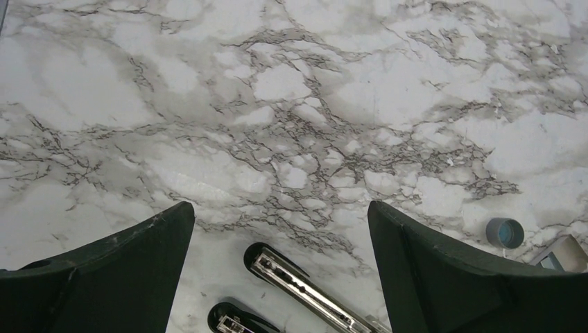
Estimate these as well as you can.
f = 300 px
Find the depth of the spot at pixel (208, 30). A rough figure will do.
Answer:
roughly 30 centimeters
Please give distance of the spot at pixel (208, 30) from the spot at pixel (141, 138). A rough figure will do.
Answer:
roughly 13 centimeters
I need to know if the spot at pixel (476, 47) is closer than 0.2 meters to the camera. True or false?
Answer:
false
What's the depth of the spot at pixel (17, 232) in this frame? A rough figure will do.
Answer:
roughly 26 centimeters
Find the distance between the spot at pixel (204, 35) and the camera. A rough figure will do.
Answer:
roughly 30 centimeters
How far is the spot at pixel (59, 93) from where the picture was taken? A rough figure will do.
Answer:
roughly 28 centimeters
